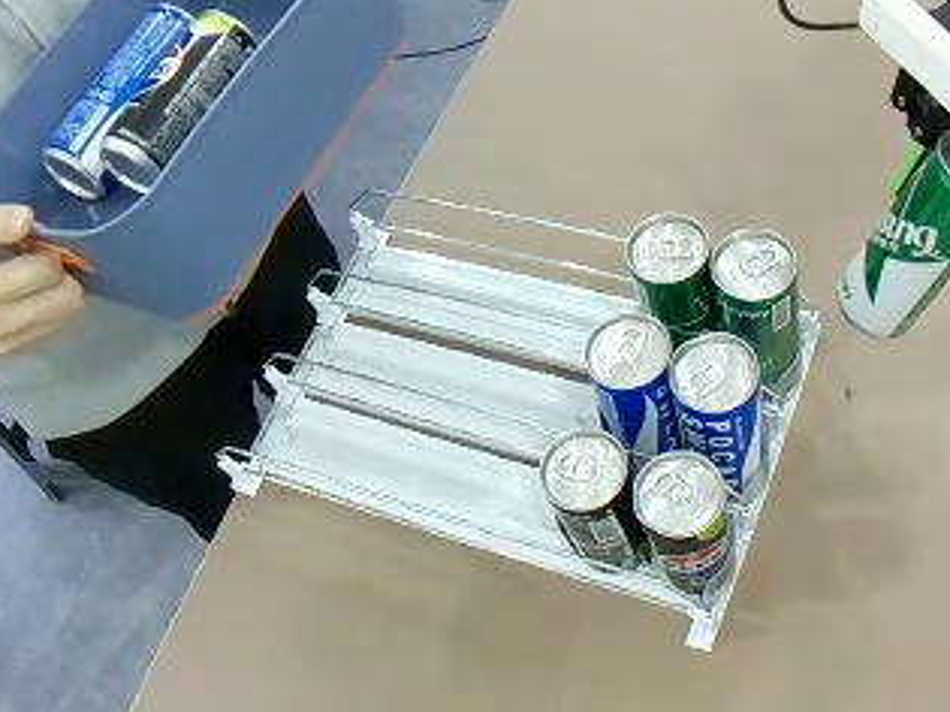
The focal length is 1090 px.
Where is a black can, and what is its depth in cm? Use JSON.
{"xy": [143, 137], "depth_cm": 59.9}
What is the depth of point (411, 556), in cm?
75.3
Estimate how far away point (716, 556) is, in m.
0.63
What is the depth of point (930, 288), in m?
0.58
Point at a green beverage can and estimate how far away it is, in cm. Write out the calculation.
Pixel: (755, 270)
Edge pixels: (719, 309), (797, 309)
Span in the image = 797 - 719 = 78 px
Physical span: about 4.8 cm
Depth = focal length * physical span / span in the image = 1090 * 4.8 / 78 = 67.1 cm
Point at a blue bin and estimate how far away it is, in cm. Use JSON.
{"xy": [197, 218], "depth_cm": 55.2}
